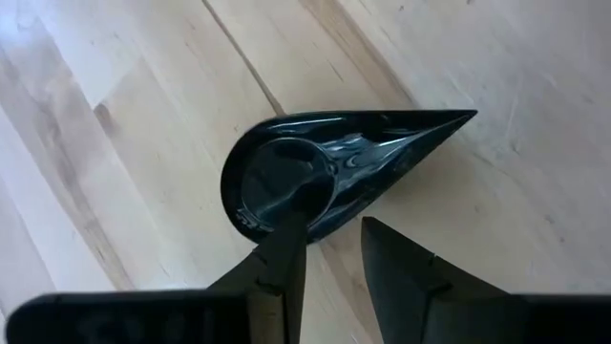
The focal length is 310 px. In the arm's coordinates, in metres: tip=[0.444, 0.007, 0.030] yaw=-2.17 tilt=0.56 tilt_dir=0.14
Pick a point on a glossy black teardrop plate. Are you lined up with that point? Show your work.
Glossy black teardrop plate: at (325, 162)
Spot straight below the gripper: (336, 228)
Gap right in the picture ≈ -0.003 m
Gap up in the picture ≈ 0.024 m
Picture right, in the arm's axes = (cos(yaw), sin(yaw)) = (cos(-2.17), sin(-2.17)) = (-0.564, -0.826)
Picture up, in the arm's axes = (-sin(yaw), cos(yaw)) = (0.826, -0.564)
Move = gap right * picture right + gap up * picture up = -0.003 * (-0.564, -0.826) + 0.024 * (0.826, -0.564) = (0.022, -0.011) m
Target = tip + move = (0.444, 0.007) + (0.022, -0.011) = (0.466, -0.004) m
Distance to move = sqrt(0.022^2 + (-0.011)^2) = 0.025 m
Lined up (within 0.02 m)? 0.025 >= 0.02, so no
